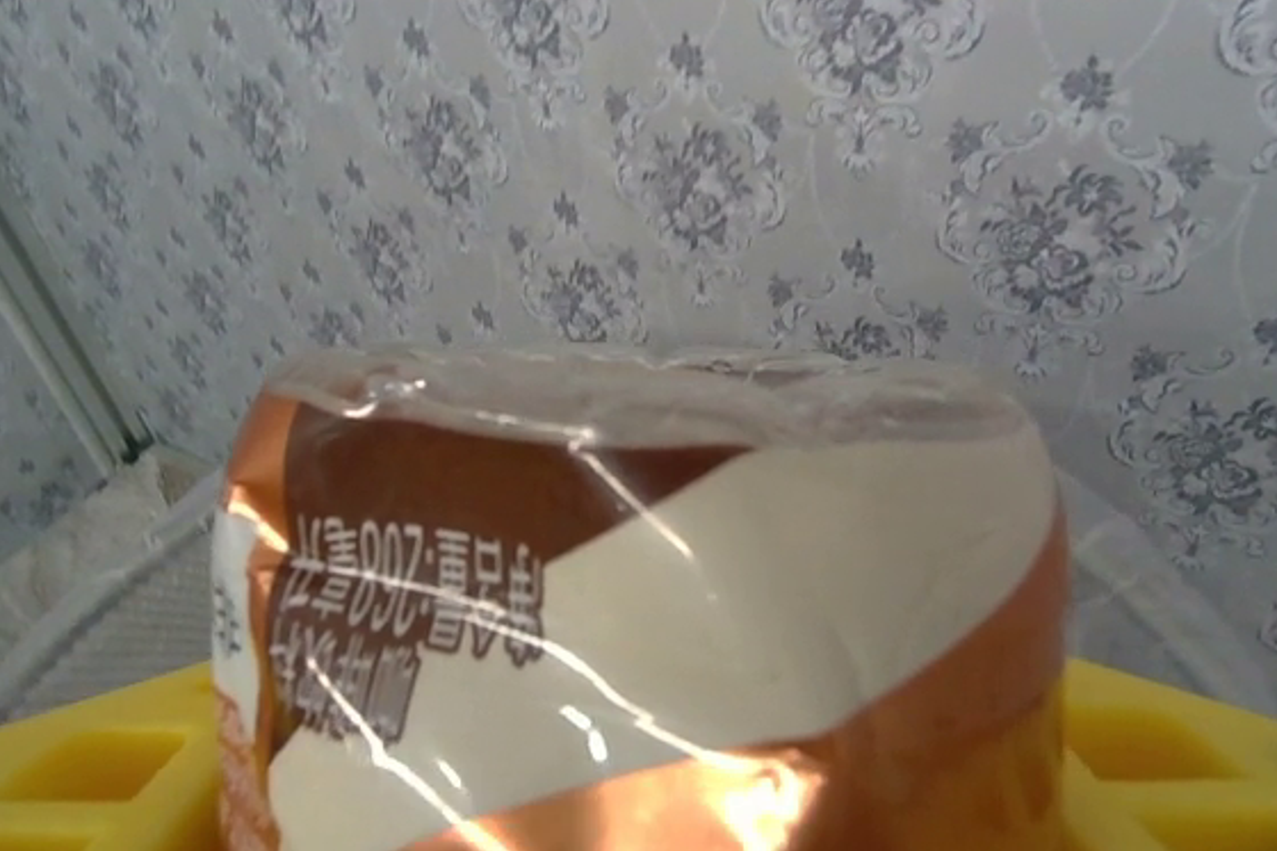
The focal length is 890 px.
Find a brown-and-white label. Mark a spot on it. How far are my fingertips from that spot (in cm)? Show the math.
Where the fingertips would meet: at (610, 669), depth ≈ 9.3 cm
Brown-and-white label: at (644, 628), depth ≈ 5.1 cm
Ahead = object depth - fingertip depth = 5.1 - 9.3 = -4.2 cm
Right of the fingertips ≈ 0.1 cm
Down from the fingertips ≈ -1.8 cm
Straight-line distance = sqrt(ahead^2 + right^2 + down^2) = sqrt((-4.2)^2 + 0.1^2 + (-1.8)^2) = 4.6 cm
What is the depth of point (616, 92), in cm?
30.7
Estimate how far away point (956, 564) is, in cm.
5.4
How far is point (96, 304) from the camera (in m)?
0.646
